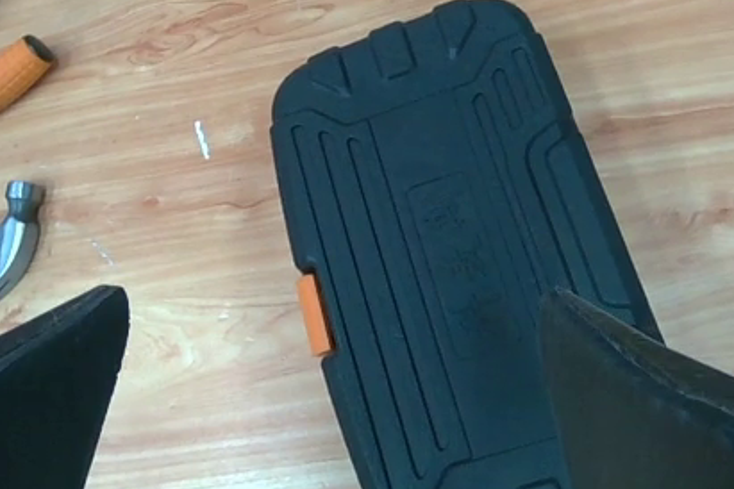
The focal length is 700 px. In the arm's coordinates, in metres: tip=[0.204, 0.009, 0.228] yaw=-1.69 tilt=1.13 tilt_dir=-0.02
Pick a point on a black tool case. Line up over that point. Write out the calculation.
Black tool case: pixel (454, 275)
Going straight down, the gripper lands at: (417, 351)
Error right in the picture ≈ 0.016 m
Error up in the picture ≈ 0.032 m
Picture right, in the arm's axes = (cos(yaw), sin(yaw)) = (cos(-1.69), sin(-1.69)) = (-0.119, -0.993)
Picture up, in the arm's axes = (-sin(yaw), cos(yaw)) = (0.993, -0.119)
Move = error right · picture right + error up · picture up = 0.016 · (-0.119, -0.993) + 0.032 · (0.993, -0.119) = (0.030, -0.020) m
Target = tip + move = (0.204, 0.009) + (0.030, -0.020) = (0.234, -0.011) m
Length of the move = √(0.030² + (-0.020)²) = 0.036 m
Lined up before moving (within 0.02 m)? 0.036 ≥ 0.02, so no
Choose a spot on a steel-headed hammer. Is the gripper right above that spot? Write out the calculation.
Steel-headed hammer: pixel (13, 240)
Going straight down, the gripper lands at: (417, 351)
Error right in the picture ≈ -0.245 m
Error up in the picture ≈ 0.069 m
Picture right, in the arm's axes = (cos(yaw), sin(yaw)) = (cos(-1.69), sin(-1.69)) = (-0.119, -0.993)
Picture up, in the arm's axes = (-sin(yaw), cos(yaw)) = (0.993, -0.119)
Move = error right · picture right + error up · picture up = -0.245 · (-0.119, -0.993) + 0.069 · (0.993, -0.119) = (0.098, 0.235) m
Target = tip + move = (0.204, 0.009) + (0.098, 0.235) = (0.302, 0.244) m
Length of the move = √(0.098² + 0.235²) = 0.255 m
Lined up (within 0.02 m)? 0.255 ≥ 0.02, so no
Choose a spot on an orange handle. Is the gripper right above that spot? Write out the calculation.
Orange handle: pixel (4, 79)
Going straight down, the gripper lands at: (417, 351)
Error right in the picture ≈ -0.260 m
Error up in the picture ≈ 0.171 m
Picture right, in the arm's axes = (cos(yaw), sin(yaw)) = (cos(-1.69), sin(-1.69)) = (-0.119, -0.993)
Picture up, in the arm's axes = (-sin(yaw), cos(yaw)) = (0.993, -0.119)
Move = error right · picture right + error up · picture up = -0.260 · (-0.119, -0.993) + 0.171 · (0.993, -0.119) = (0.201, 0.238) m
Target = tip + move = (0.204, 0.009) + (0.201, 0.238) = (0.405, 0.247) m
Length of the move = √(0.201² + 0.238²) = 0.312 m
Lined up (within 0.02 m)? 0.312 ≥ 0.02, so no
